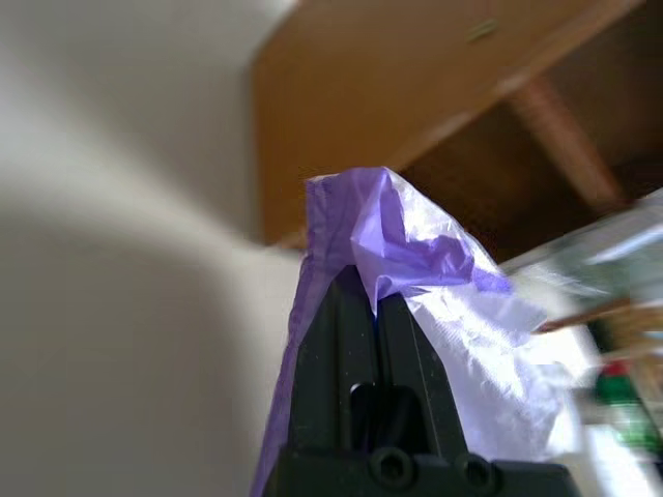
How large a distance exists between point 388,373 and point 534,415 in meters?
0.086

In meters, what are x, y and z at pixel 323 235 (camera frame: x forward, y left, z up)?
(0.113, 0.002, 0.004)

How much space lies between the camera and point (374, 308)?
0.085 metres

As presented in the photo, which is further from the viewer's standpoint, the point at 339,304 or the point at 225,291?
the point at 225,291

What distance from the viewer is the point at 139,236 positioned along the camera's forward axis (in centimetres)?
17.4

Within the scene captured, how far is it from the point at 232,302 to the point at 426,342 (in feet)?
0.410

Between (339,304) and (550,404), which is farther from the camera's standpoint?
(550,404)

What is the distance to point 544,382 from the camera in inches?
5.61

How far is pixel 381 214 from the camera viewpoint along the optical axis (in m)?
0.102

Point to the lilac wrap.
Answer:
(415, 238)

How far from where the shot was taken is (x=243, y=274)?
0.201 metres

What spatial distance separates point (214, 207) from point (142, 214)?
0.040 meters

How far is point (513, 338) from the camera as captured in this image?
139 mm

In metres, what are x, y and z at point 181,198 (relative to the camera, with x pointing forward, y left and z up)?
(0.201, 0.073, 0.026)

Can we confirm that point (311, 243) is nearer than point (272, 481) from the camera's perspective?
No

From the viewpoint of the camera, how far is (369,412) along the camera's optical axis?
0.233 feet

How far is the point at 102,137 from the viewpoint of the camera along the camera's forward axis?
18.7cm

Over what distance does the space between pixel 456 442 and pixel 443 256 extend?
2.29 inches
